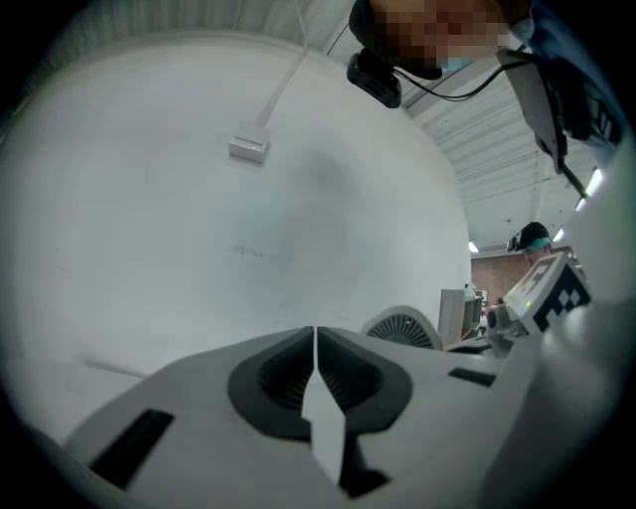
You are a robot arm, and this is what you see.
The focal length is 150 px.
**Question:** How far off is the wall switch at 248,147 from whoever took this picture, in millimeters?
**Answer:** Approximately 289mm

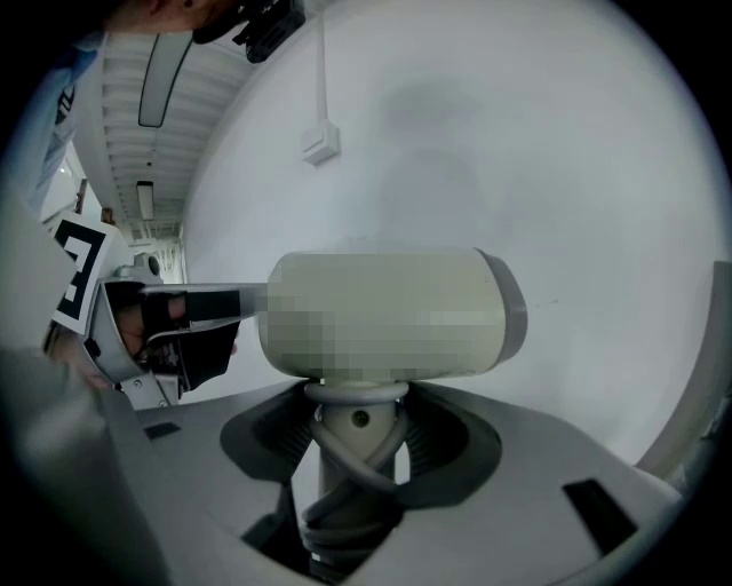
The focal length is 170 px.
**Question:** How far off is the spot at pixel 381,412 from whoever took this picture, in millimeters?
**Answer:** Approximately 68mm

